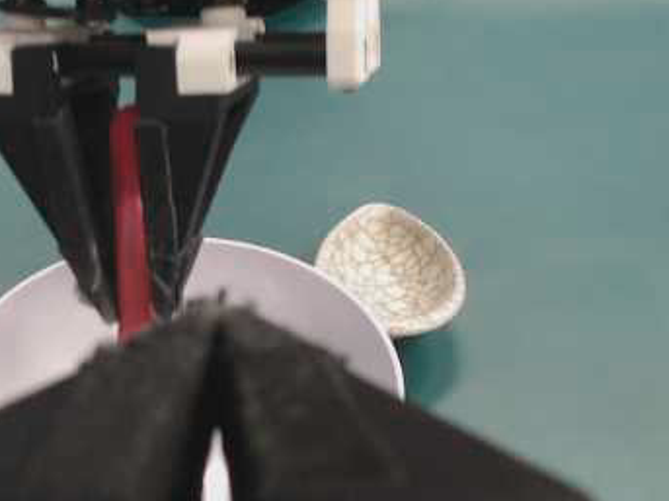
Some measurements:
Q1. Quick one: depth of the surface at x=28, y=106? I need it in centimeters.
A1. It's about 28.4 centimeters away.

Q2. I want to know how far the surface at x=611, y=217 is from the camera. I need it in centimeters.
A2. I'd say 58.5 centimeters.

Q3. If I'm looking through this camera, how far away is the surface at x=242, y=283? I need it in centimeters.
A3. I'd estimate 48.1 centimeters.

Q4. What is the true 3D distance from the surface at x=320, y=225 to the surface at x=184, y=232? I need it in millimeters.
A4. Close to 267 millimeters.

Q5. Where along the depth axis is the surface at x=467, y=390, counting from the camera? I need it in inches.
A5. About 19.4 inches from the camera.

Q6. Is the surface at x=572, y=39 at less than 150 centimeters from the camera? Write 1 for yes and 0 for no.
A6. 1

